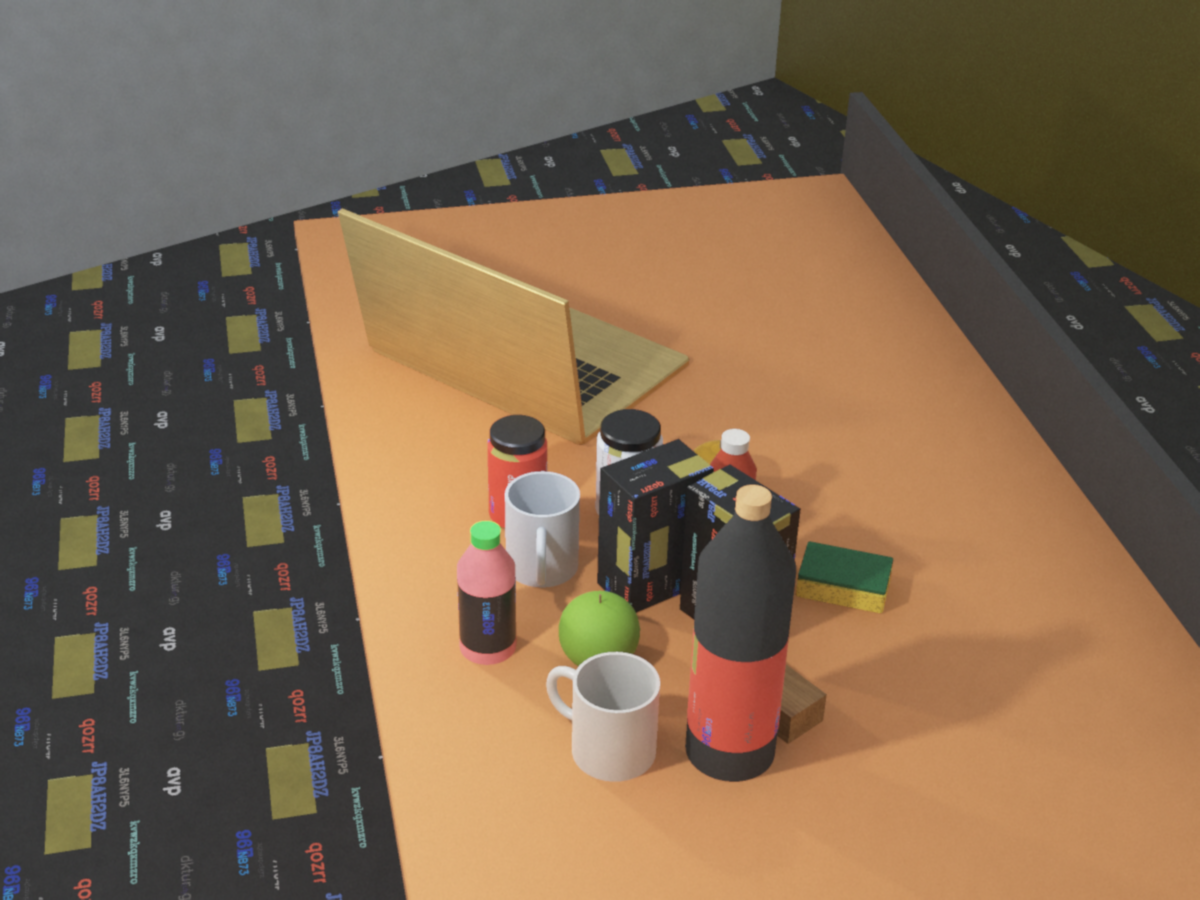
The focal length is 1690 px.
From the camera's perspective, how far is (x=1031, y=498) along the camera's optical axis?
6.521 ft

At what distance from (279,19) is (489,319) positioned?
7.580ft

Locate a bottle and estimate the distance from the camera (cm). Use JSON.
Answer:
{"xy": [740, 643], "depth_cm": 151.0}

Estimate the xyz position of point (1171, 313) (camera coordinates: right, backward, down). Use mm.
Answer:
(1361, -4022, -325)

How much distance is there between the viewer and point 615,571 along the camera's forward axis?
1798 mm

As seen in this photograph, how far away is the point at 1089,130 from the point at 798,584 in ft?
8.84

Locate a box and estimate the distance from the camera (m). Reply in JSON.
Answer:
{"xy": [646, 522], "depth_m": 1.740}

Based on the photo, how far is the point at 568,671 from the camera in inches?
63.67

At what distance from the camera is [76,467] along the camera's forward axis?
11.264 ft

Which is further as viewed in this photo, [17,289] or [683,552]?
[17,289]

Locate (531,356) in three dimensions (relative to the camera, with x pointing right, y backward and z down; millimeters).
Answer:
(-81, -1999, -111)

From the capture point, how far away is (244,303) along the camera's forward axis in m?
3.97

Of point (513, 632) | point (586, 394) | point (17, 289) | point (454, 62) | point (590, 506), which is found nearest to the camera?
point (513, 632)

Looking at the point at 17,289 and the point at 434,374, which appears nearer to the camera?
the point at 434,374

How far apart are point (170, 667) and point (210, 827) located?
0.39 meters

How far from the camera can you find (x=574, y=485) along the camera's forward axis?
1.83 meters

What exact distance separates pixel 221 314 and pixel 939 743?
8.655 ft

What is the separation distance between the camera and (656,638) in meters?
1.78

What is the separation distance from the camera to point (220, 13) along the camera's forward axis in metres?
3.95
